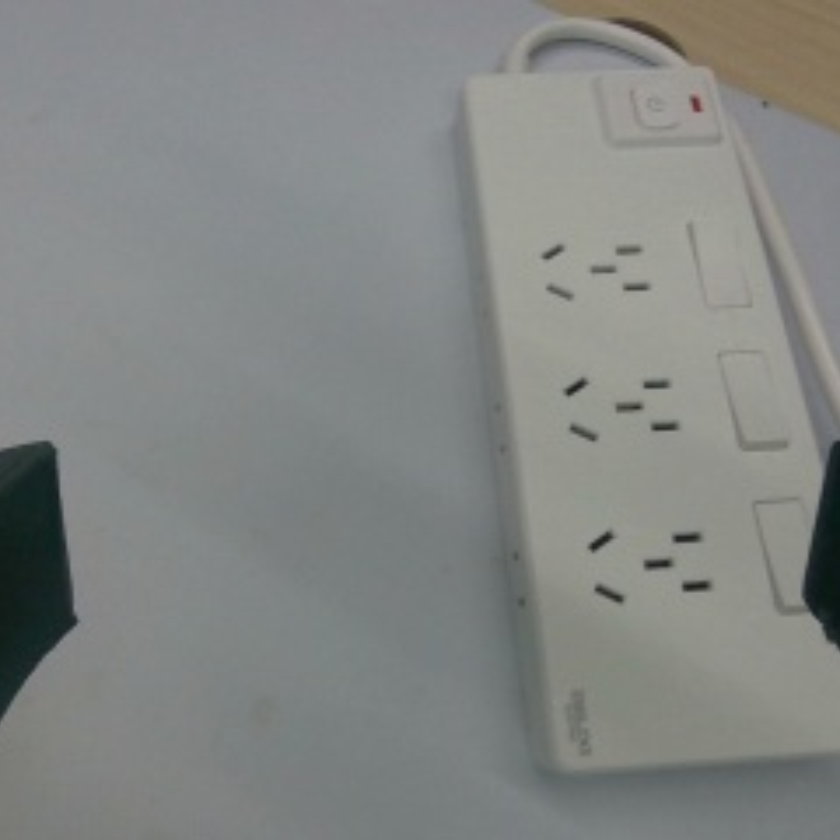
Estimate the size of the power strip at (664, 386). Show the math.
Actual span ≈ 20.7 cm
Edges: (624, 73), (713, 760)
Apparent span = √((713 − 624)² + (760 − 73)²) = 693 px
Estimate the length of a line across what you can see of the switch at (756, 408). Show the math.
Actual span ≈ 3.0 cm
Edges: (744, 350), (766, 449)
Apparent span = √((766 − 744)² + (449 − 350)²) = 101 px
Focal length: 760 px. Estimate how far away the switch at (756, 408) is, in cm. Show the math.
Depth = focal length × actual span / apparent span = 760 × 3.0 / 101 = 22.6 cm
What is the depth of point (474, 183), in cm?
24.2
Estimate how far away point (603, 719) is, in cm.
18.6
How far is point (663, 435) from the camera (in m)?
0.209
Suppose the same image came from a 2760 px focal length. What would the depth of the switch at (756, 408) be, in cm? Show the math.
Depth = focal length × actual span / apparent span = 2760 × 3.0 / 101 = 82.0 cm
